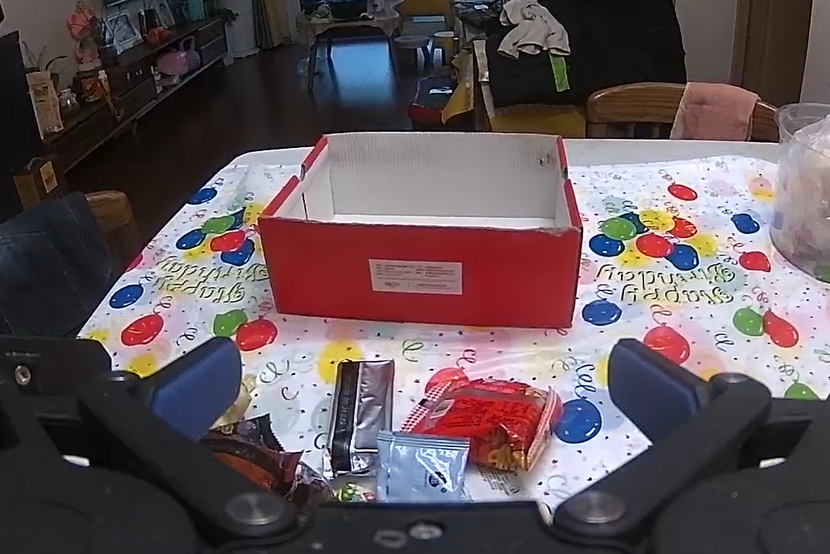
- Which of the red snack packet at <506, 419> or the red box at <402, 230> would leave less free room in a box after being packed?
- the red box
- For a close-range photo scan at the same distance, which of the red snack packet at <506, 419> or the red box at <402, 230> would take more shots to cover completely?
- the red box
